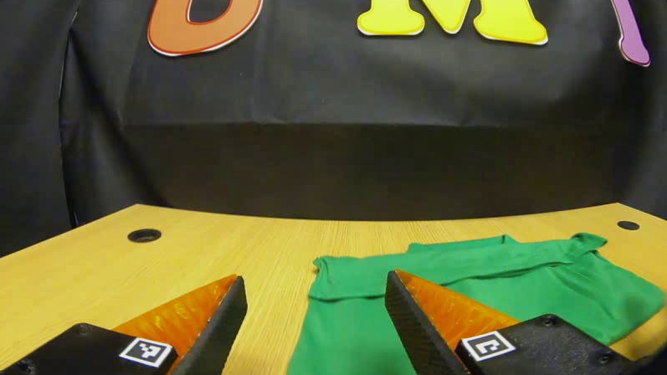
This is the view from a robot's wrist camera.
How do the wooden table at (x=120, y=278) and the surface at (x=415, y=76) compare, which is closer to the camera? The wooden table at (x=120, y=278) and the surface at (x=415, y=76) differ in depth, and the closer of them is the wooden table at (x=120, y=278).
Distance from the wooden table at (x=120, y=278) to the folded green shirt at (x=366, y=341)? The actual distance between the folded green shirt at (x=366, y=341) and the wooden table at (x=120, y=278) is close to 28 centimeters.
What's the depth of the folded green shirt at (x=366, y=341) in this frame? The camera's distance to the folded green shirt at (x=366, y=341) comes out to 19 centimeters.
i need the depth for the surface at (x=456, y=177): From the lens, the surface at (x=456, y=177) is about 41 centimeters away.
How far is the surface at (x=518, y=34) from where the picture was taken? The camera's distance to the surface at (x=518, y=34) comes out to 30 centimeters.
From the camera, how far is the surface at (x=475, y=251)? Looking through the camera, the surface at (x=475, y=251) is about 31 centimeters away.
